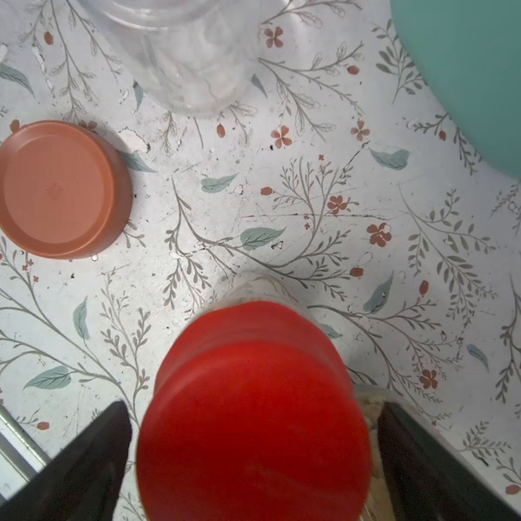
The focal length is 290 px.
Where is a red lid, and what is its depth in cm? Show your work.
Location: (247, 405)
Edges: (146, 410), (360, 410)
Apparent size = 360 − 146 = 214 px
True size ≈ 5.7 cm
Distance from the camera = focal length × true size ÷ apparent size = 290 × 5.7 ÷ 214 = 7.7 cm
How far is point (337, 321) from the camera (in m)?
0.210
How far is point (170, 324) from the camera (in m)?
0.208
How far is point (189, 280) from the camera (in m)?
0.207
